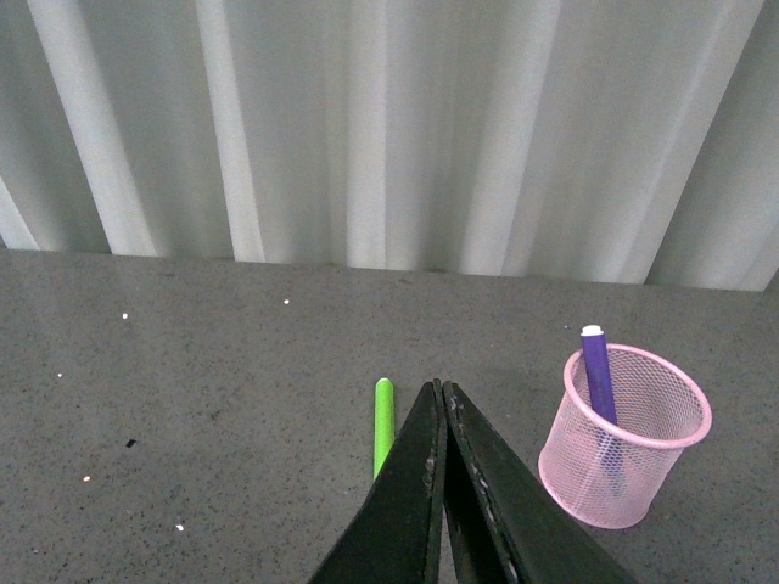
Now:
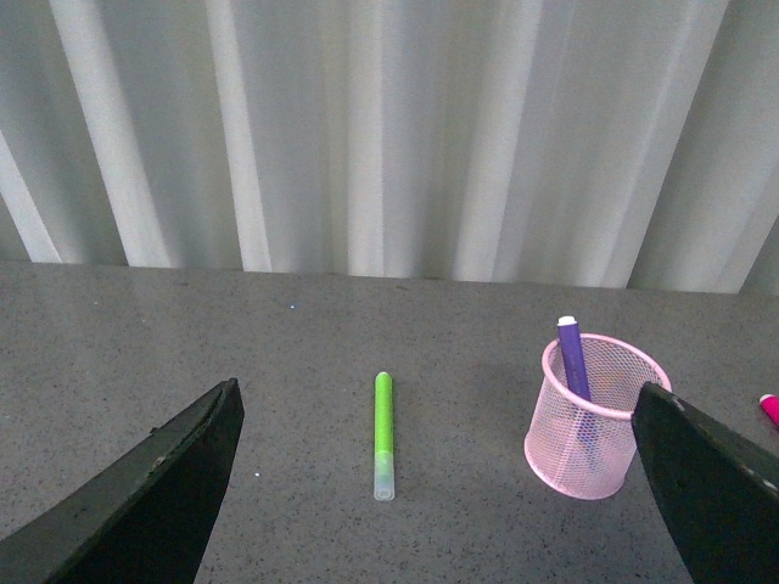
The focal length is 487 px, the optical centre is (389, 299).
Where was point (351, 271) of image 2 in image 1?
[350, 262]
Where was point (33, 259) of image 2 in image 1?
[8, 246]
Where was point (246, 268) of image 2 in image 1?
[237, 257]
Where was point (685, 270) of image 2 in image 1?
[709, 266]
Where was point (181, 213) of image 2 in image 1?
[168, 198]
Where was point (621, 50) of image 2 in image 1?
[653, 23]
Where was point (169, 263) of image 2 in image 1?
[155, 251]
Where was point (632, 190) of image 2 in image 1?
[657, 179]
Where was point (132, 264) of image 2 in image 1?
[114, 252]
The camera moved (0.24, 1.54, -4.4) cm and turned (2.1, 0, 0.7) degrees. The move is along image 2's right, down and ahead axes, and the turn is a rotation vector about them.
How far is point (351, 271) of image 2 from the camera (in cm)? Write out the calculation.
Match in image 1: (350, 262)
Lens distortion: small
With the camera's turn undone = (350, 262) rotated by (-2.1, 0, -0.7) degrees = (350, 280)
Disparity in y = 280 - 271 = 9 px, too small to triangulate
Depth ≈ 66.8 cm
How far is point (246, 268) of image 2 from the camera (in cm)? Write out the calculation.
Match in image 1: (237, 257)
Lens distortion: small
With the camera's turn undone = (237, 257) rotated by (-2.1, 0, -0.7) degrees = (237, 277)
Disparity in x = 237 - 246 = -9 px, too small to triangulate
Depth ≈ 66.4 cm
